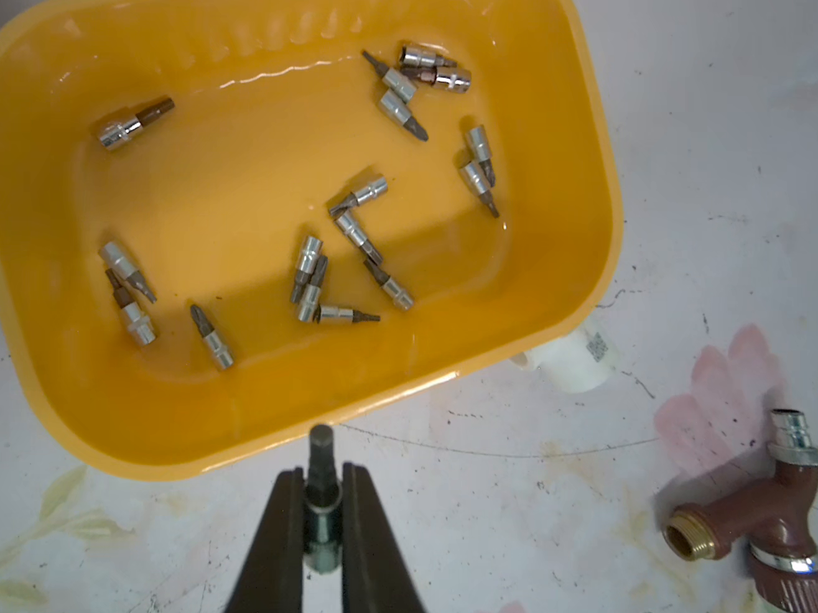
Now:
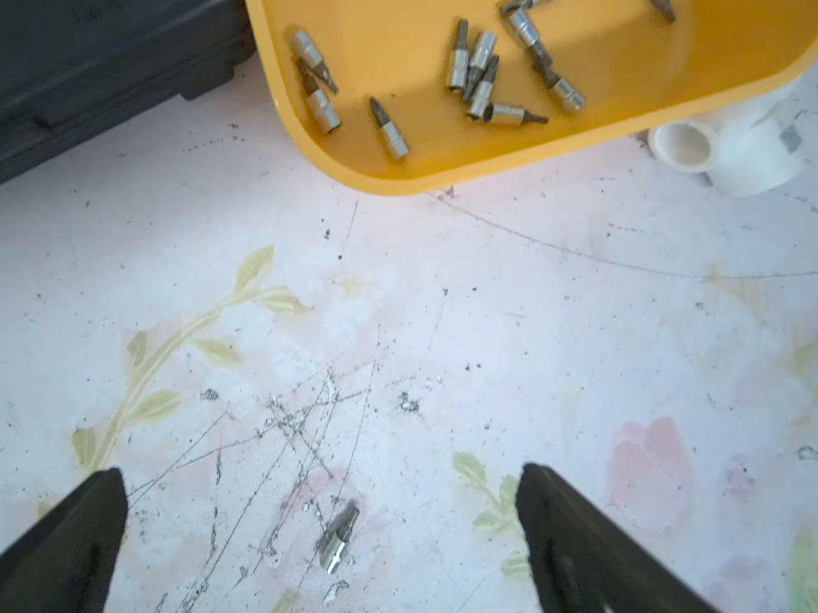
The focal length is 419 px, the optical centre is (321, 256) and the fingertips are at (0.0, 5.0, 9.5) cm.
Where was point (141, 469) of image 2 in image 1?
out of view
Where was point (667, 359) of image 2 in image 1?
[512, 542]
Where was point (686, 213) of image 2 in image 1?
[522, 394]
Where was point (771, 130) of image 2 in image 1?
[579, 340]
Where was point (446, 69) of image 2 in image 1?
[275, 269]
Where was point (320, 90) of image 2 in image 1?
[134, 302]
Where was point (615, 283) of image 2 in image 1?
[457, 471]
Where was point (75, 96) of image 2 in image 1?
out of view
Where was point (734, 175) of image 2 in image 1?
[556, 375]
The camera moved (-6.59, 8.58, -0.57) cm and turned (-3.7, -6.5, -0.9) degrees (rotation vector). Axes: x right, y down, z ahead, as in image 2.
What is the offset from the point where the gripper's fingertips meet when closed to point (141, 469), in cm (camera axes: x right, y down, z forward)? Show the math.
Match in image 1: out of view, so can't triangulate
Depth by eye ≈ 22.8 cm
Right of the camera ≈ -9.8 cm
Down from the camera ≈ 10.9 cm
From the fingertips = (right, down, depth) − fingertips = (-9.8, 10.9, 22.8) − (0.0, 5.0, 9.5) = (-9.8, 5.9, 13.3) cm
Would the fingertips close on that exact spot? no
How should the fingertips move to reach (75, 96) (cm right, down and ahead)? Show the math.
Match in image 1: out of view, so can't triangulate
Depth by eye ≈ 16.6 cm
Right of the camera ≈ -9.7 cm
Down from the camera ≈ -5.9 cm
From the fingertips = (right, down, depth) − fingertips = (-9.7, -5.9, 16.6) − (0.0, 5.0, 9.5) = (-9.7, -10.9, 7.1) cm
Would the fingertips close on that exact spot? no
